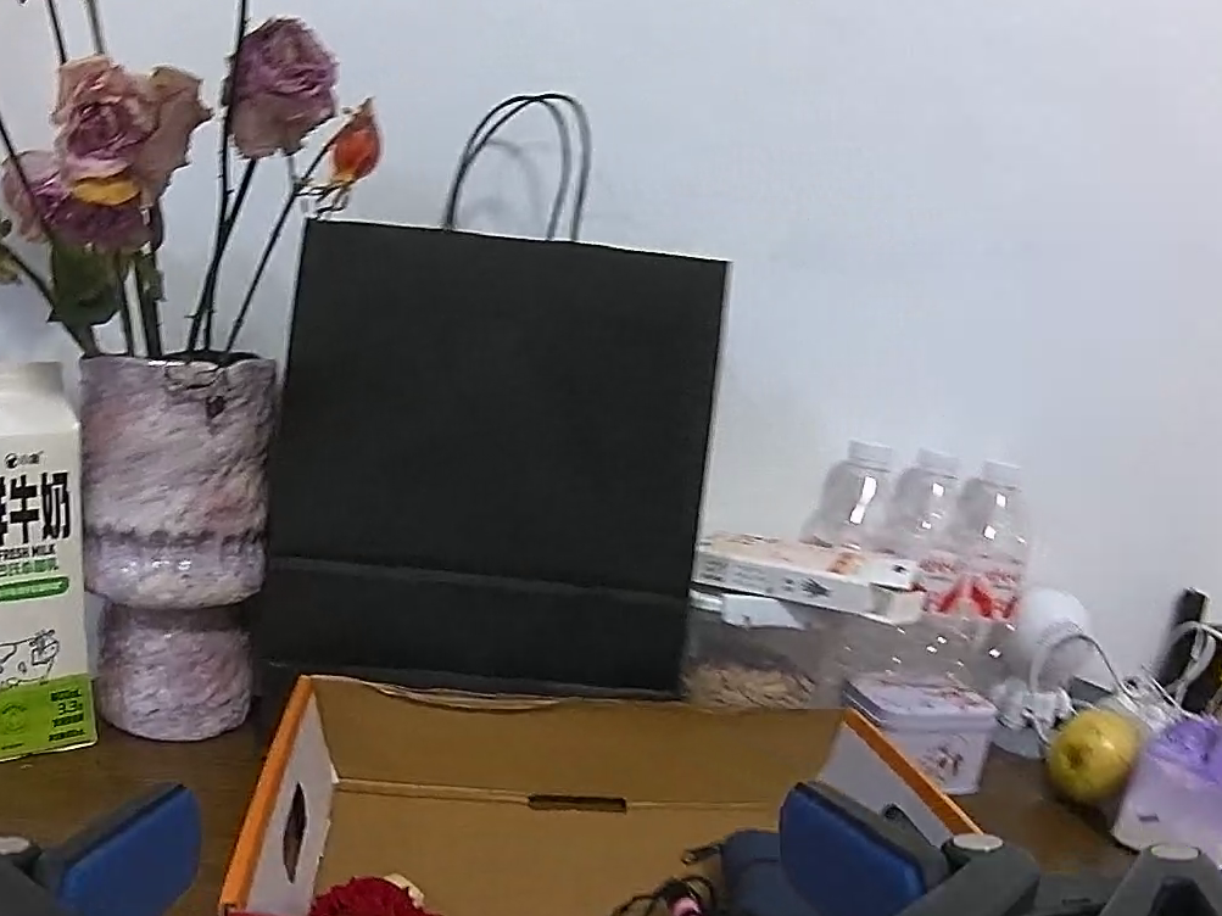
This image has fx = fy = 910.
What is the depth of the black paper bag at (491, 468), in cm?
53.5
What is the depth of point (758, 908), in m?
0.371
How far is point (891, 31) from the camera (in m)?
0.570
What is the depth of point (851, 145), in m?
0.593
